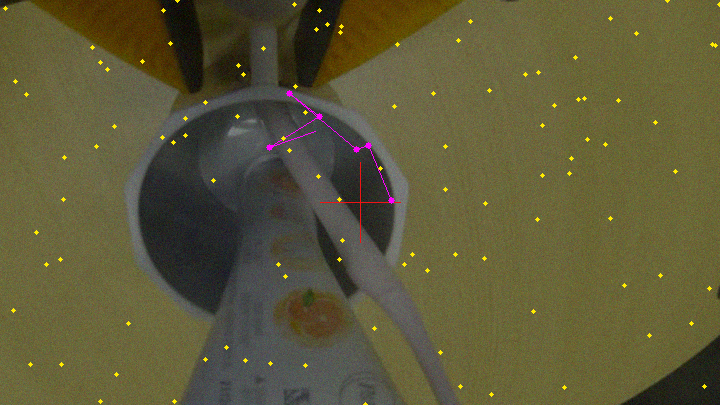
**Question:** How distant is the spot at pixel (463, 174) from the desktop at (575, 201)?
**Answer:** approx. 11.0 cm

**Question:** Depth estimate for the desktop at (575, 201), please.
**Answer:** approx. 28.5 cm

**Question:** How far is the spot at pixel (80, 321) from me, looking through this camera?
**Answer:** approx. 23.4 cm

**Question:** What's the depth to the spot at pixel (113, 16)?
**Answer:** approx. 7.9 cm

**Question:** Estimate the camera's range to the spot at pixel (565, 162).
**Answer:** approx. 27.3 cm

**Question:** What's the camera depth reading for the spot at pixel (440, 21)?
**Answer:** approx. 22.2 cm

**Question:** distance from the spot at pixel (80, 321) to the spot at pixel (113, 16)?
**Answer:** approx. 26.9 cm

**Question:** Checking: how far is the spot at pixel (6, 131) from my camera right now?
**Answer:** approx. 17.9 cm

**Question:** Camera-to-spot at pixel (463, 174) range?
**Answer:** approx. 25.8 cm

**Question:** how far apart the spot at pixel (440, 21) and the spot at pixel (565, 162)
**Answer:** approx. 14.5 cm

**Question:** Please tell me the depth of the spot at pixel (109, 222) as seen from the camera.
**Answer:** approx. 21.7 cm

